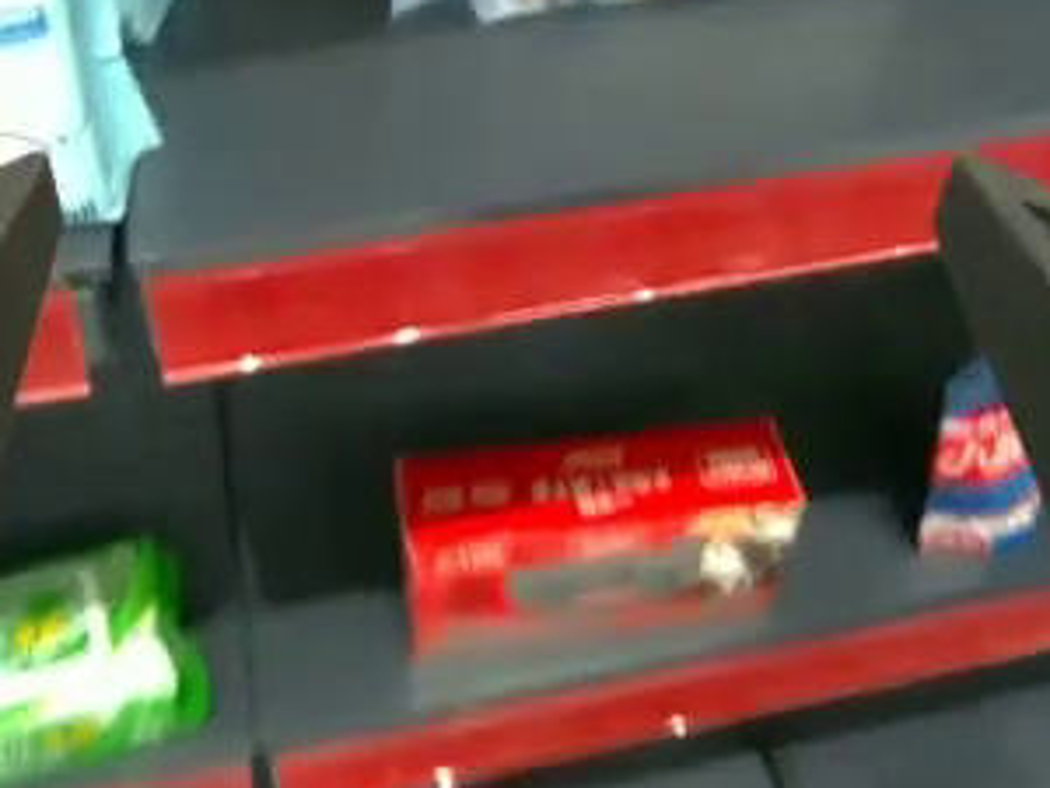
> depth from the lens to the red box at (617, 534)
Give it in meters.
Approx. 0.682 meters.
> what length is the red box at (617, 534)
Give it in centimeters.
Approx. 23.7 centimeters.
